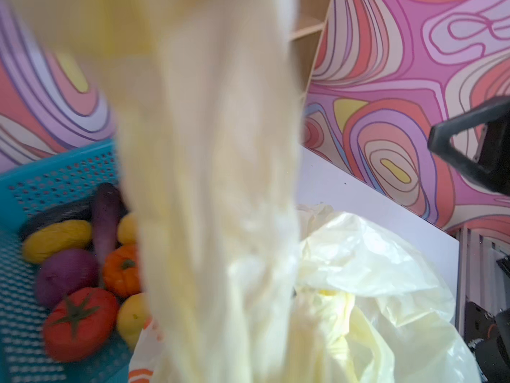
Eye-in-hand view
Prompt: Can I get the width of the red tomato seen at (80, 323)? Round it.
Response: 3 inches

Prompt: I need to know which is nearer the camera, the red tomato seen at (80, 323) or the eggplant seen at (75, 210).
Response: the red tomato

